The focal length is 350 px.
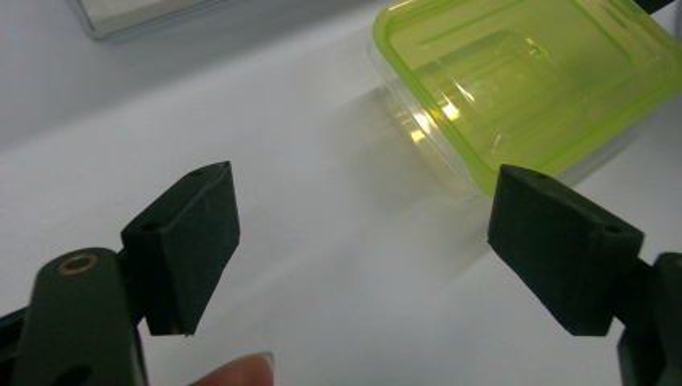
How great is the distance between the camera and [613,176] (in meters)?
0.213

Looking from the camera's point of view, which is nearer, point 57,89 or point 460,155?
point 460,155

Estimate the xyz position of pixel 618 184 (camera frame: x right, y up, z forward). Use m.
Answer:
(0.169, 0.006, 0.211)

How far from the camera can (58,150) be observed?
175 mm

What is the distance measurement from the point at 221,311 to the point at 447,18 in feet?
0.652

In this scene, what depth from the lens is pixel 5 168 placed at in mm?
168

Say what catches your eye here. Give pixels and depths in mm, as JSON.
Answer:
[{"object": "box", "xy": [521, 73], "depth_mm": 211}]

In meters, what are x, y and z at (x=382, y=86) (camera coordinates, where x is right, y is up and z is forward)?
(0.025, 0.066, 0.216)

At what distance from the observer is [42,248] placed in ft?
0.517

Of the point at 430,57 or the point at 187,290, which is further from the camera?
the point at 430,57

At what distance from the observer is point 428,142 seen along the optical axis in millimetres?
206

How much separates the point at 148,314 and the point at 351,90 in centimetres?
16.9

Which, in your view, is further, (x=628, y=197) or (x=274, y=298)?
(x=628, y=197)

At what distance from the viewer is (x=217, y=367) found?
0.493ft

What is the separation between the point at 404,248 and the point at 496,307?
2.14 inches

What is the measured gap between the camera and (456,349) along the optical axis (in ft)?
0.543

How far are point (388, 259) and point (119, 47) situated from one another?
0.195 metres

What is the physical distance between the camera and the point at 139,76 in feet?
0.643
